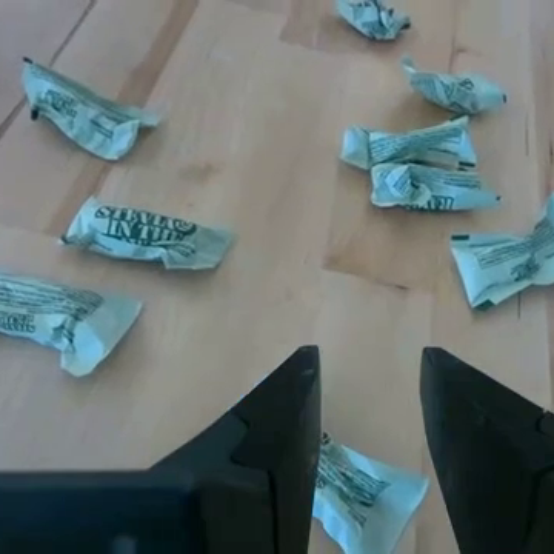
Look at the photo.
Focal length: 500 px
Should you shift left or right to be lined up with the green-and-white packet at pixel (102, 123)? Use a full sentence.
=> To reach the green-and-white packet at pixel (102, 123), the hand has to go left.
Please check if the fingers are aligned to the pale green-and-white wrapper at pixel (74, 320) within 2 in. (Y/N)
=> N
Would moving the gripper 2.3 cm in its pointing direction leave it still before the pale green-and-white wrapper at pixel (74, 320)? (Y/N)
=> Y
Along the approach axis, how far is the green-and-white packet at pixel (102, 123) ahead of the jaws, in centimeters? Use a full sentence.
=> The approach-axis offset between the TCP and the green-and-white packet at pixel (102, 123) is 10.2 cm.
